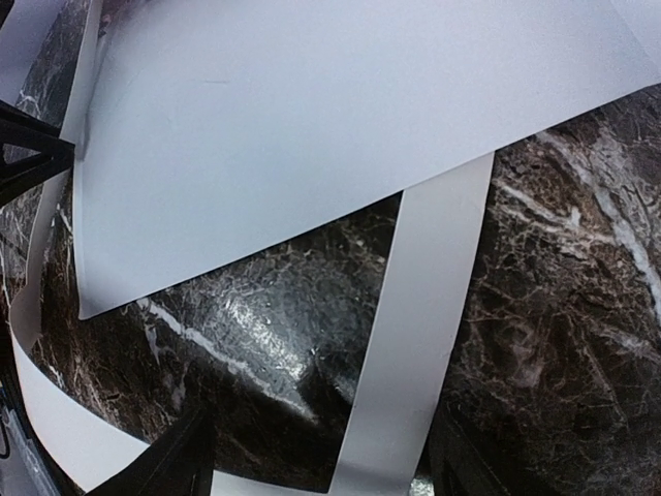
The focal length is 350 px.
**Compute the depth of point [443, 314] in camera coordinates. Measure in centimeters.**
About 9.8 centimeters.

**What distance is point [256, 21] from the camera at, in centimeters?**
Depth: 13.3 centimeters.

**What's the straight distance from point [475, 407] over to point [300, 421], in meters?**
About 0.061 meters, straight-line.

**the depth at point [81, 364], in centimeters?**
It's about 18.5 centimeters away.

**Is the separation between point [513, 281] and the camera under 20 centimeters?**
yep

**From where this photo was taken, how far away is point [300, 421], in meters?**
Roughly 0.116 meters from the viewpoint.

